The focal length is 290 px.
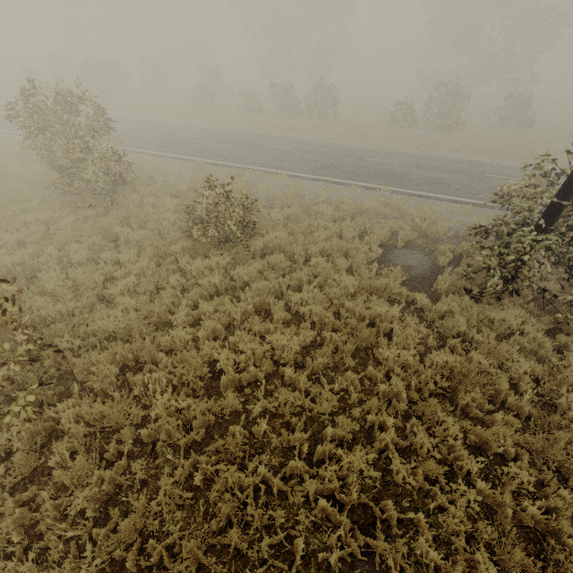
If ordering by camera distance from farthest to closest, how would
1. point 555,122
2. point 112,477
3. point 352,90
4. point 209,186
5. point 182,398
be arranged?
1. point 352,90
2. point 555,122
3. point 209,186
4. point 182,398
5. point 112,477

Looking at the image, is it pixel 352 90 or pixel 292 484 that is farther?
pixel 352 90

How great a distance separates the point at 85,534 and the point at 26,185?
1181 centimetres

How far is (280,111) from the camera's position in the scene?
25891 mm

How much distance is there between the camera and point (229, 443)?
4.36 meters

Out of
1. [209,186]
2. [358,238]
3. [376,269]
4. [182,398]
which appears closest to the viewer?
[182,398]

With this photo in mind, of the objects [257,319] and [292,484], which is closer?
[292,484]

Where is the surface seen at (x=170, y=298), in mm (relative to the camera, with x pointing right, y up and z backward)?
(-2721, -284, -6723)

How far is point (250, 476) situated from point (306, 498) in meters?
0.83

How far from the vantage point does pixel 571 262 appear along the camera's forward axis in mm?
6387

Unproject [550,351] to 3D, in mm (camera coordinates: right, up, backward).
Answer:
(5367, -1321, -5832)

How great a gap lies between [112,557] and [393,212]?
10988mm

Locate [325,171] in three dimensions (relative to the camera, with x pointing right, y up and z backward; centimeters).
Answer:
(186, 551, -1372)

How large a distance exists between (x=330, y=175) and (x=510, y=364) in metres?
10.5

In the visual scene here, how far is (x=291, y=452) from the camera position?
4.41 metres

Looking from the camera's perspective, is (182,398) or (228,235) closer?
(182,398)

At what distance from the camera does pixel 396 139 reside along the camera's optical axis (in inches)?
830

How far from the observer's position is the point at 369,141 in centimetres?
1997

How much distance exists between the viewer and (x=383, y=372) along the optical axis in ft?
17.8

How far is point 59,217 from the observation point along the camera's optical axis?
9.12 m

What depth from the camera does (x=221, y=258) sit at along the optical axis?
7.29m

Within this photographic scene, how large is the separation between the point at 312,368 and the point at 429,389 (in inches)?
83.6
